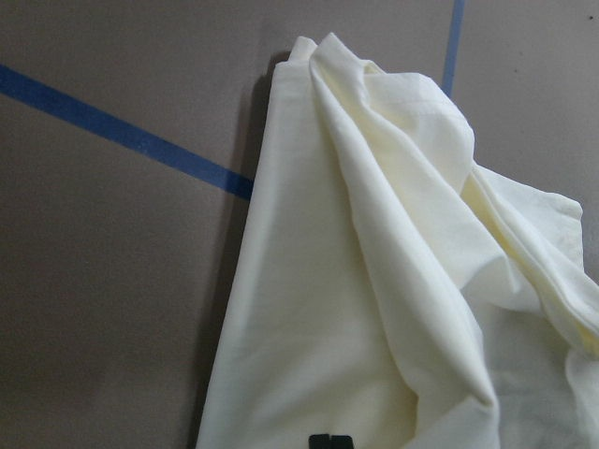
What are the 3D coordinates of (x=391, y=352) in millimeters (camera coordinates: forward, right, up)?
(213, 45, -61)

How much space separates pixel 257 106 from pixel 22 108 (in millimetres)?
95

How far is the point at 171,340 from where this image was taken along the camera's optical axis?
17.5 centimetres

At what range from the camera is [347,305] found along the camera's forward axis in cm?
21.1

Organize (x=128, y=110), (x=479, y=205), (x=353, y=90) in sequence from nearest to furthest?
(x=128, y=110) < (x=353, y=90) < (x=479, y=205)

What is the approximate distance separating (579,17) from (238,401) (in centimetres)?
46.5

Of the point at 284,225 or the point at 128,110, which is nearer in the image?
the point at 128,110

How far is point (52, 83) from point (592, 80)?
0.457 m

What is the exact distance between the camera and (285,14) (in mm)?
220

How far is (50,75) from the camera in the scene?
16.0cm

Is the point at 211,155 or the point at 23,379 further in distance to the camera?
the point at 211,155

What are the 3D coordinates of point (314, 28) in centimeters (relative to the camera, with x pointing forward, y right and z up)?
(22.8, 0.7, 10.4)

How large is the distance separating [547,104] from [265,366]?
1.050ft

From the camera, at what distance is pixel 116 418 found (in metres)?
0.161

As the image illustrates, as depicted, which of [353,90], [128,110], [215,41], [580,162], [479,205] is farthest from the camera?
[580,162]

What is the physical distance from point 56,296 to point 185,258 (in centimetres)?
4.9

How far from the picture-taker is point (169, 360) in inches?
6.83

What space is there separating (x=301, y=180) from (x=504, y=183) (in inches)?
6.72

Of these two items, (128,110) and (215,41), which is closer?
(128,110)

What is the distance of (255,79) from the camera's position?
20.7 centimetres

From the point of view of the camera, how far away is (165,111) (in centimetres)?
18.1

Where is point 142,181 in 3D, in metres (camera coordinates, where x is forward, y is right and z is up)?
(0.174, -0.063, 0.018)

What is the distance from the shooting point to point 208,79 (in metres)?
0.193
